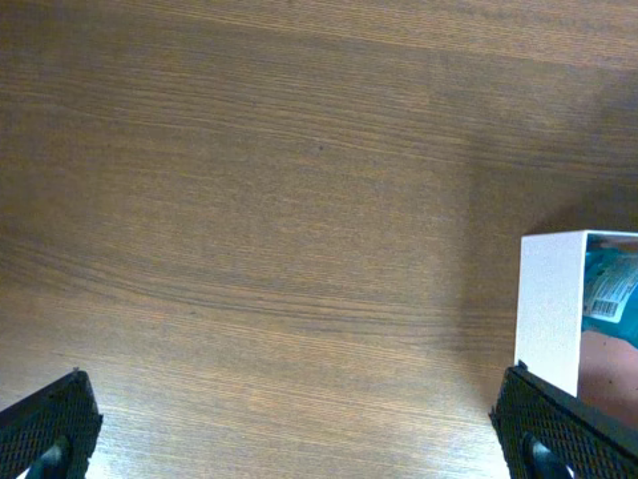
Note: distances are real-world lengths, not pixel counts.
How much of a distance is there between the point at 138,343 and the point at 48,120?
23.2 cm

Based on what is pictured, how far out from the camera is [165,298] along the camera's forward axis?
396 mm

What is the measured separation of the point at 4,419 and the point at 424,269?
36.0cm

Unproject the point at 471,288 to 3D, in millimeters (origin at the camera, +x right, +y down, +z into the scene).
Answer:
(137, 44, 396)

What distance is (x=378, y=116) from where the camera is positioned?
1.322 feet

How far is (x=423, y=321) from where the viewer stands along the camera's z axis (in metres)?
0.395

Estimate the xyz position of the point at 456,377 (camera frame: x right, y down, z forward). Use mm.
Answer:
(123, 124, 392)

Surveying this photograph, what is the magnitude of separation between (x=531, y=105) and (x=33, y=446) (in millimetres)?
441

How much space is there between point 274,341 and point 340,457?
120mm

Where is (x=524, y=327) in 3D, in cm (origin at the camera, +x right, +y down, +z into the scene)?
(17.8, 7.7, 38.0)

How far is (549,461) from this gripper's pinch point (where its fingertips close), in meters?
0.051

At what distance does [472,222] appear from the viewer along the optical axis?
398mm

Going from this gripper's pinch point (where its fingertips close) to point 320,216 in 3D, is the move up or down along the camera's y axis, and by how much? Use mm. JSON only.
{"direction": "up", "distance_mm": 55}

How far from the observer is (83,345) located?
1.295ft

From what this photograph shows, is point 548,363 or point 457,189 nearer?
point 548,363

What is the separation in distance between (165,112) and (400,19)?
0.782 feet

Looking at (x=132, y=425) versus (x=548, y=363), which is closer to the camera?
(x=548, y=363)

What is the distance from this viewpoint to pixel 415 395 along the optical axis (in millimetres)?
392

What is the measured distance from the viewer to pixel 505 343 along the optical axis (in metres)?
0.394

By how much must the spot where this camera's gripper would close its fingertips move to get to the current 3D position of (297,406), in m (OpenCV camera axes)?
(-0.015, 0.118, 0.297)

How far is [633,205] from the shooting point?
15.71 inches

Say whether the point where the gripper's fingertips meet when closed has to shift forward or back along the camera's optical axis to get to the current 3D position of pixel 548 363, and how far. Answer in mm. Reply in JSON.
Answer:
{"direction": "forward", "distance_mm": 242}

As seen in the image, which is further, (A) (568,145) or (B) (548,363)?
(A) (568,145)

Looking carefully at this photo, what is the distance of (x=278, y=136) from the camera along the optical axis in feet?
1.320

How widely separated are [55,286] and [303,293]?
236 mm
